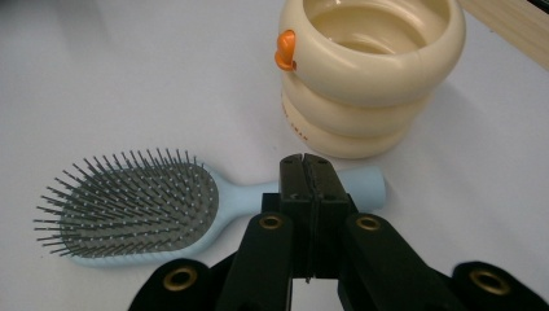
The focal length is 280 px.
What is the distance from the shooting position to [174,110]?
0.812ft

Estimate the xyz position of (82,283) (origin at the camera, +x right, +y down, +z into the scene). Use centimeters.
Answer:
(-13.0, 8.7, 18.9)

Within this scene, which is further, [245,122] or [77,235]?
[245,122]

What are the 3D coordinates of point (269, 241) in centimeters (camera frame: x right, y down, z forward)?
(-0.1, 1.9, 6.3)

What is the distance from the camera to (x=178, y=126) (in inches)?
9.45

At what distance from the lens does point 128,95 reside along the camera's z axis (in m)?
0.258

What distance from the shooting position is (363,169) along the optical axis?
188 millimetres

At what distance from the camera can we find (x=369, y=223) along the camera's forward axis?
0.233ft

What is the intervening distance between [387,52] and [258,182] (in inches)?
5.28

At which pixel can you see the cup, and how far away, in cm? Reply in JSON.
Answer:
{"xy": [369, 78], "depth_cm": 13.9}

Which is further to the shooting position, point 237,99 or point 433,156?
point 237,99

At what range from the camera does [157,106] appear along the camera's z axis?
25.0 cm

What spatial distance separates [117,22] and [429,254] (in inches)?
14.27

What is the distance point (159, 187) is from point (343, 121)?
0.129m

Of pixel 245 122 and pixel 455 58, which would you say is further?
pixel 245 122

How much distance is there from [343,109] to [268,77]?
4.49 inches

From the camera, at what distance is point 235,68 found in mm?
265

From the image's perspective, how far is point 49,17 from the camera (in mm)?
310
